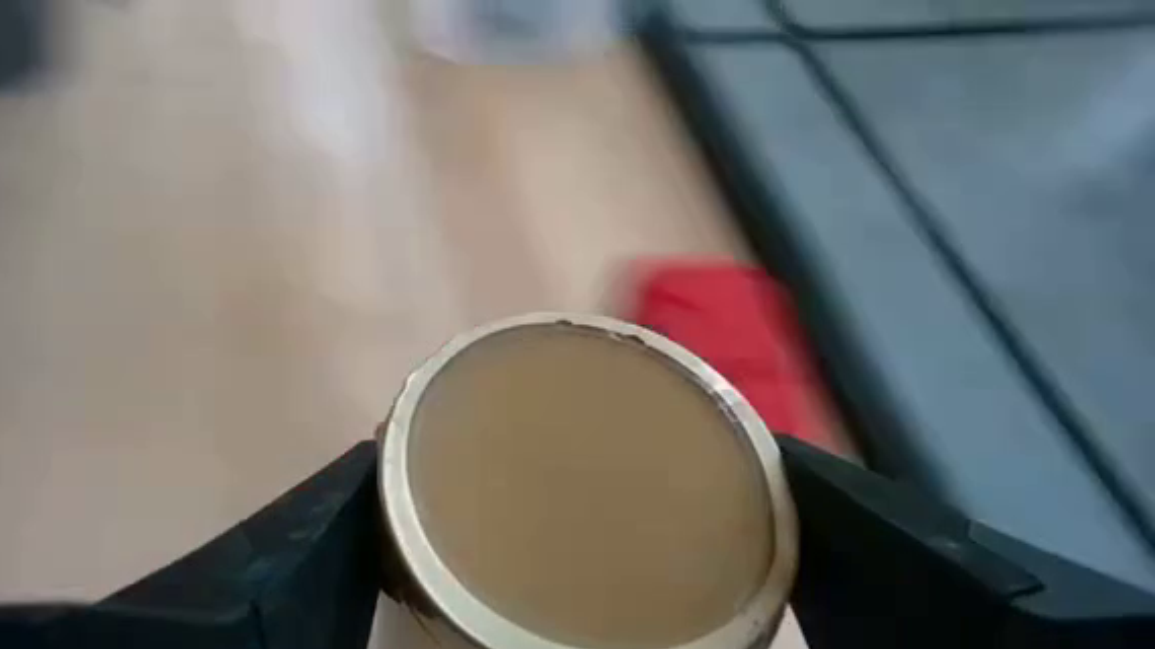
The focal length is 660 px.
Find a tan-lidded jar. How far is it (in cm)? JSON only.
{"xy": [590, 510], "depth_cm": 8.5}
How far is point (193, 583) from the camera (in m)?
0.063
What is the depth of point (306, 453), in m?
0.235
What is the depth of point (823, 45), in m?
1.925
